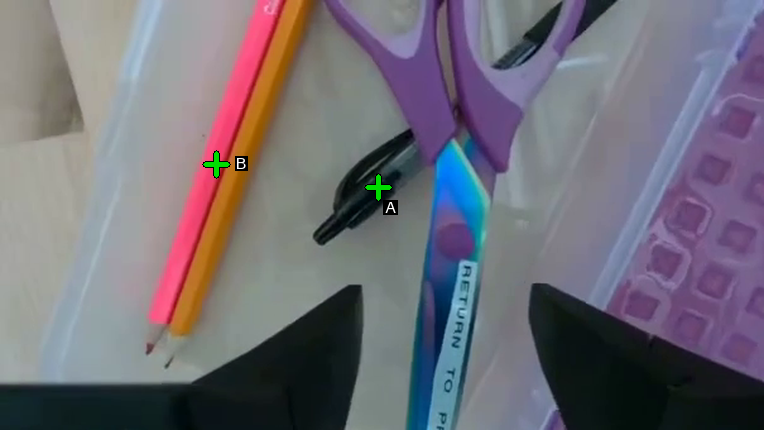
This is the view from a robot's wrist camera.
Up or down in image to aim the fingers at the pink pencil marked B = up
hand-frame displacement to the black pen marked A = left by 1.9 centimetres, up by 2.3 centimetres and forward by 2.7 centimetres
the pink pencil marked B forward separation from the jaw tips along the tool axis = 3.2 centimetres
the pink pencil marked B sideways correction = left by 7.0 centimetres
